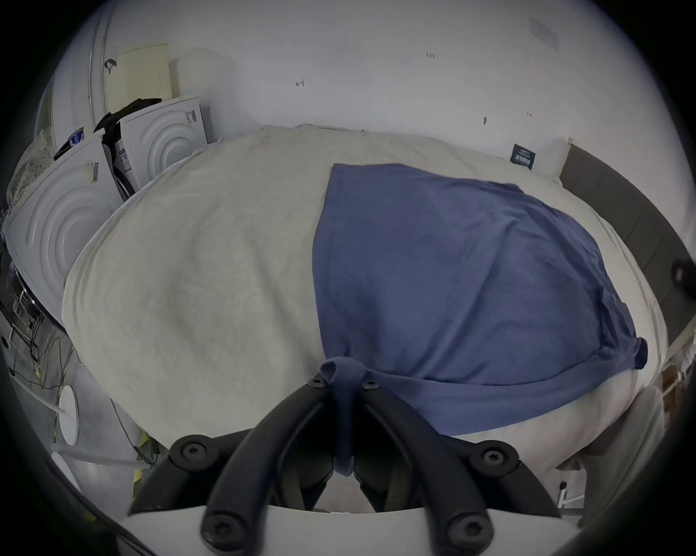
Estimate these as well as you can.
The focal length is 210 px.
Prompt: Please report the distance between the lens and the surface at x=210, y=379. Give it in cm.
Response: 13 centimetres.

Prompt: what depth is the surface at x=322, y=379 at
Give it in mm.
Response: 93 millimetres.

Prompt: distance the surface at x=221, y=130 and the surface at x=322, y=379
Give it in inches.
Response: 61 inches.

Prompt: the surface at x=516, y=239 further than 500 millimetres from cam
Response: No.

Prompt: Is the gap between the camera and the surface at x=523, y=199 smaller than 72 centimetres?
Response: Yes.

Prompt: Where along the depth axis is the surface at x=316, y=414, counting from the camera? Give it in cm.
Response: 7 centimetres.

